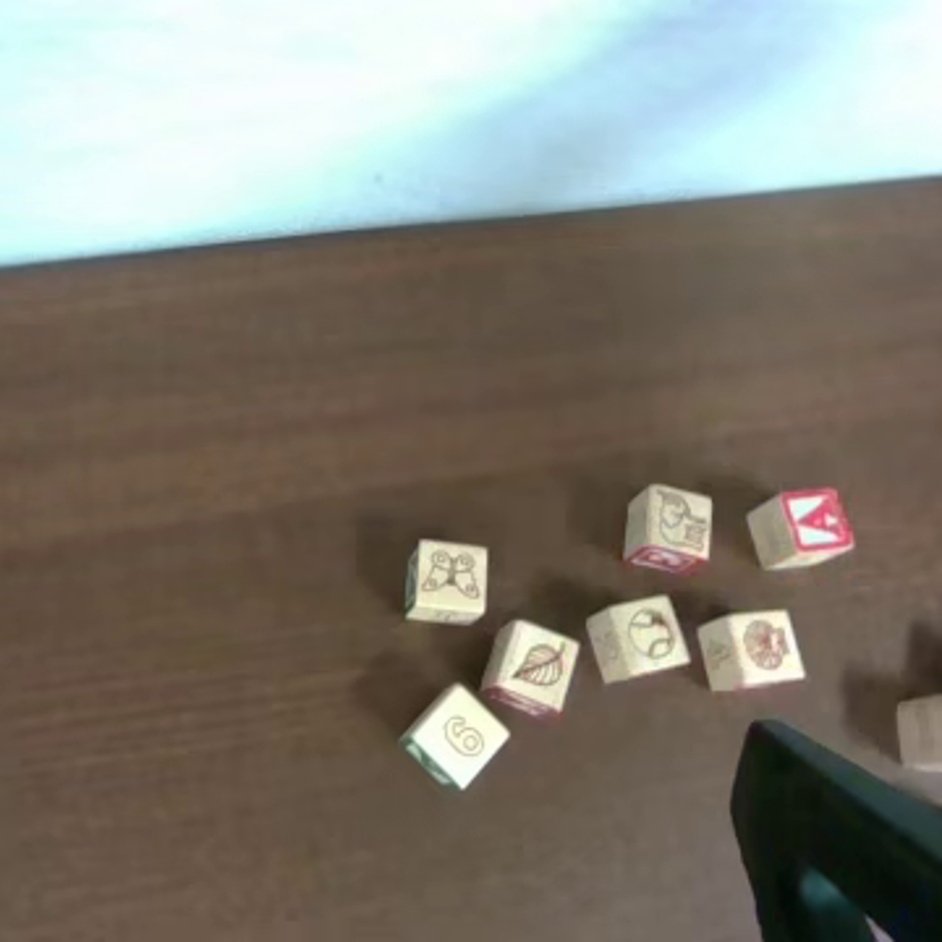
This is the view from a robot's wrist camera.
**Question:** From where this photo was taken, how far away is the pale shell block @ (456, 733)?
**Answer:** 13.6 inches.

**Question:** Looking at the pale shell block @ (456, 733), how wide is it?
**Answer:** 1.3 inches.

